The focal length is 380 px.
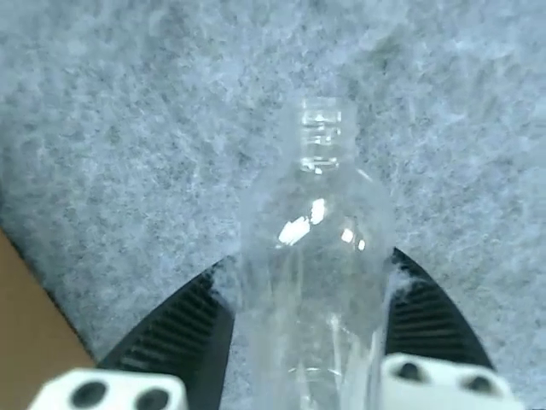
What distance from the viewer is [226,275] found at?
11.6 centimetres

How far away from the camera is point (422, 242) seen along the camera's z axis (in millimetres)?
128

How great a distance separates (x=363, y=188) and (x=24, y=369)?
117 millimetres

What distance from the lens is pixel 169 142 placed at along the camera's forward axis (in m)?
0.114

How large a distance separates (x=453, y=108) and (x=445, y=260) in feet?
0.170

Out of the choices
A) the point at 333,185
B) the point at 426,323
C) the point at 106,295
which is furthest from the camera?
the point at 106,295

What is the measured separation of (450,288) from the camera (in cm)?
13.7

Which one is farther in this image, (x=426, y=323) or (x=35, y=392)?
(x=35, y=392)

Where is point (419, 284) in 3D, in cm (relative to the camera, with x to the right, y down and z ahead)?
(4.0, 2.2, 10.6)

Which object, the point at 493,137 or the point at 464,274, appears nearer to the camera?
the point at 493,137

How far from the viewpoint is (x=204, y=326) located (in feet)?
0.325

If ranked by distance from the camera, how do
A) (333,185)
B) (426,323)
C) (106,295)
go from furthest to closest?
(106,295) → (333,185) → (426,323)

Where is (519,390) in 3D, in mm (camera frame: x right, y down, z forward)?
(103, 78, 160)

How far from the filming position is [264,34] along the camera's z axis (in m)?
0.101

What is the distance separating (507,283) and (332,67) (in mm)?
97

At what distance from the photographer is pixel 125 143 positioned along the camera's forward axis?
11.5 cm

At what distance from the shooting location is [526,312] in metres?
0.141

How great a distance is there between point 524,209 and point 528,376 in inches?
3.16

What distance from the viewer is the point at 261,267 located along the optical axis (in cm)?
12.6

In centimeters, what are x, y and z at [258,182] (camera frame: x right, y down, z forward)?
(-0.4, -0.7, 11.8)

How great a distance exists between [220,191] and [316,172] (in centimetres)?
3.1

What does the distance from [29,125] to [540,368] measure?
20.4 cm
